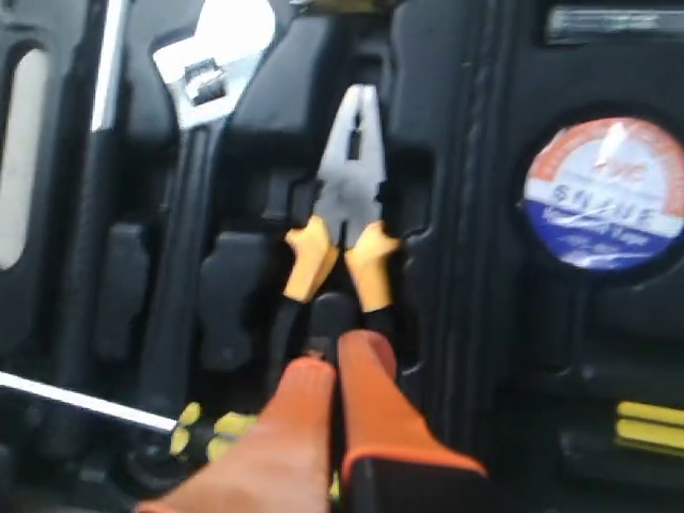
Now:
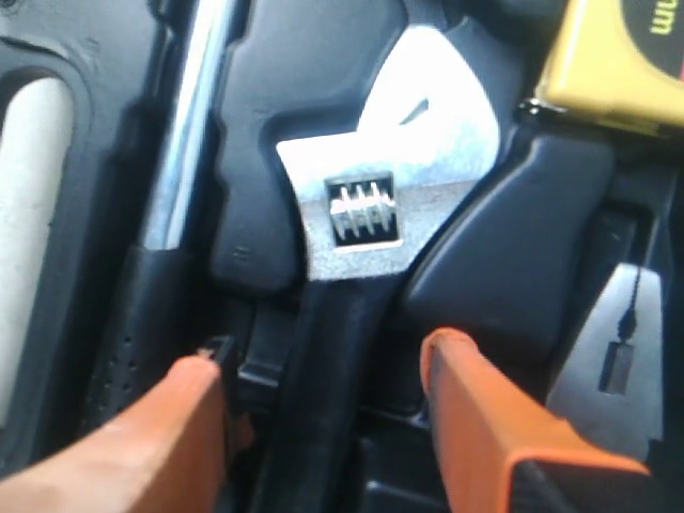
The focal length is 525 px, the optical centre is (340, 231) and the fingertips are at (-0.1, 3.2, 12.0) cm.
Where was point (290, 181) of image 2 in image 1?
[161, 76]
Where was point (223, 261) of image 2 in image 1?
[135, 131]
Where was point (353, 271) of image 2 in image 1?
[203, 119]
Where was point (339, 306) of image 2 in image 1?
[198, 142]
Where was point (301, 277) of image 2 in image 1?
[176, 129]
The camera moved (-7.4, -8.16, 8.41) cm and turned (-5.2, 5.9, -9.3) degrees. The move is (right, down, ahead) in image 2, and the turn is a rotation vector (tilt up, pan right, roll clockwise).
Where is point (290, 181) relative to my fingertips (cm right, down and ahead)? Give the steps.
Same point in image 1: (161, 76)
Lens distortion: small
Corrected for the turn = (161, 76) rotated by (5.2, -5.9, 9.3) degrees = (125, -19)
Disparity in y = -19 - 181 = -200 px
Pixels from centre = -19 - 231 = -250 px
Depth = (focal length · move down - pixels from centre · move ahead) / disparity = (525 · (-8.16) - (-250) · 8.41) / (-200) = (-4284 - (-2102.5)) / (-200) = -2181.5 / (-200) = 10.9 cm
Right of the camera = (x - centre x) · depth / focal length = (290 - 340) · 10.9 / 525 = -1.0 cm
Down from the camera = (y - centre y) · depth / focal length = (181 - 231) · 10.9 / 525 = -1.0 cm
Offset = (right, down, depth) - fingertips = (-1.0, -1.0, 10.9) - (-0.1, 3.2, 12.0) = (-0.9, -4.2, -1.1) cm
Would closing now pinch that exact spot? no
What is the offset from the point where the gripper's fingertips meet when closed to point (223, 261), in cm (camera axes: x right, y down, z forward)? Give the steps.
Same point in image 1: (135, 131)
Lens distortion: small
Corrected for the turn = (135, 131) rotated by (5.2, -5.9, 9.3) degrees = (89, 36)
Disparity in y = 36 - 261 = -225 px
Pixels from centre = 36 - 231 = -195 px
Depth = (focal length · move down - pixels from centre · move ahead) / disparity = (525 · (-8.16) - (-195) · 8.41) / (-225) = (-4284 - (-1639.95)) / (-225) = -2644.05 / (-225) = 11.8 cm
Right of the camera = (x - centre x) · depth / focal length = (223 - 340) · 11.8 / 525 = -2.6 cm
Down from the camera = (y - centre y) · depth / focal length = (261 - 231) · 11.8 / 525 = 0.7 cm
Offset = (right, down, depth) - fingertips = (-2.6, 0.7, 11.8) - (-0.1, 3.2, 12.0) = (-2.5, -2.5, -0.2) cm
Would closing now pinch that exact spot? no
